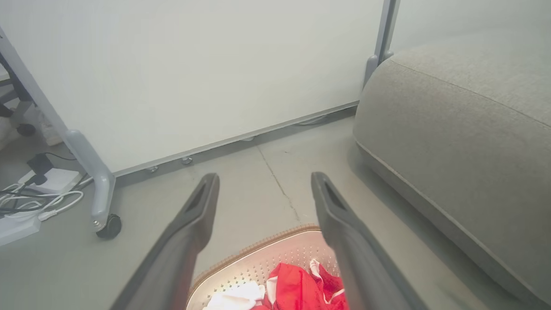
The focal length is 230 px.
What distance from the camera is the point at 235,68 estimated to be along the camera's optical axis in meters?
0.61

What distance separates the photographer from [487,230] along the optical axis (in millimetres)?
366

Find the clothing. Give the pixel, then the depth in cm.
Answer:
(298,295), 39.7 cm

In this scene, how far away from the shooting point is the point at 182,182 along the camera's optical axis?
27.97 inches

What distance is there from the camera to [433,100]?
0.40 metres

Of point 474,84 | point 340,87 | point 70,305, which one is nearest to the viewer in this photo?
point 474,84

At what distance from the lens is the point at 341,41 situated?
0.70 meters

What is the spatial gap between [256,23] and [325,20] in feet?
0.68

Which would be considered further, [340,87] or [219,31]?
[340,87]

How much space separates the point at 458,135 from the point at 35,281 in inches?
36.43

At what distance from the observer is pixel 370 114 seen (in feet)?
1.78

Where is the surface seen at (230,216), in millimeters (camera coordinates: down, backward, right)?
(159, -604, -118)

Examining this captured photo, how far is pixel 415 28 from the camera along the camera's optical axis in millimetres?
782

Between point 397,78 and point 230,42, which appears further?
point 230,42

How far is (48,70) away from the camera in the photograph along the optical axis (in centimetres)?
44.0

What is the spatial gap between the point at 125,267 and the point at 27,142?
3.291ft

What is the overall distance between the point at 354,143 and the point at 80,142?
796 millimetres

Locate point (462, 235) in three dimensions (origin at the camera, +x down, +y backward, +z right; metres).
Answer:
(0.146, -0.418, 0.337)

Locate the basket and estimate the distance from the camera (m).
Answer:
(250, 261), 0.382 m
